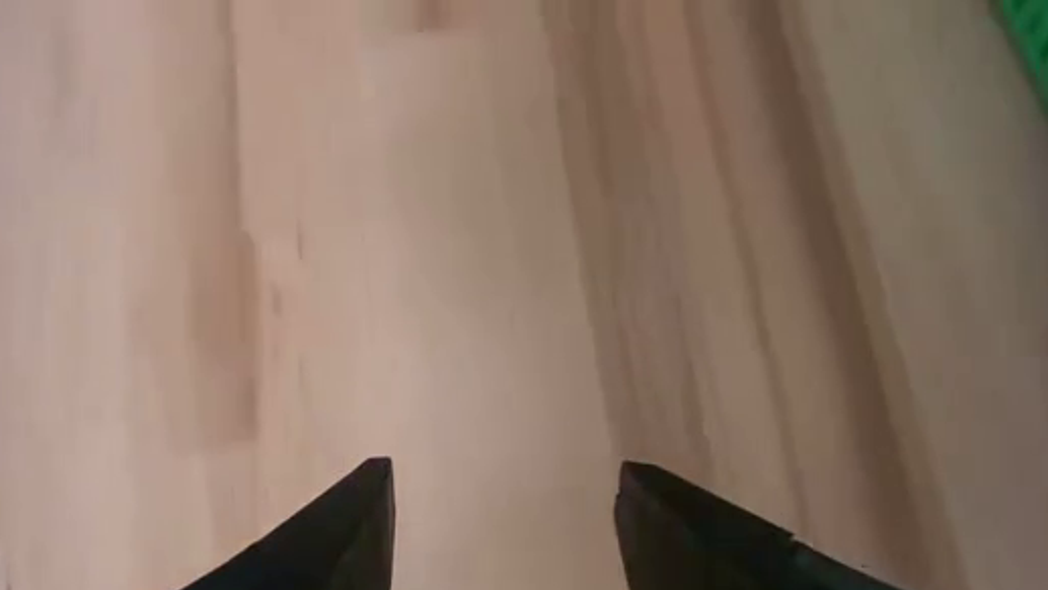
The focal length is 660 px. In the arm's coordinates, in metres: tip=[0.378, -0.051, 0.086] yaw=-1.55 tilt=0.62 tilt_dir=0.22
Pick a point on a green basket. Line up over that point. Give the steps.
Green basket: pixel (1044, 29)
Going straight down, the gripper lands at: (531, 504)
Gap right in the picture ≈ 0.156 m
Gap up in the picture ≈ 0.136 m
Picture right, in the arm's axes = (cos(yaw), sin(yaw)) = (cos(-1.55), sin(-1.55)) = (0.021, -1.000)
Picture up, in the arm's axes = (-sin(yaw), cos(yaw)) = (1.000, 0.021)
Move = gap right * picture right + gap up * picture up = 0.156 * (0.021, -1.000) + 0.136 * (1.000, 0.021) = (0.139, -0.153) m
New position = tip + move = (0.378, -0.051) + (0.139, -0.153) = (0.517, -0.204) m
Length of the move = sqrt(0.139^2 + (-0.153)^2) = 0.207 m
Lined up before the move (within 0.02 m)? 0.207 >= 0.02, so no
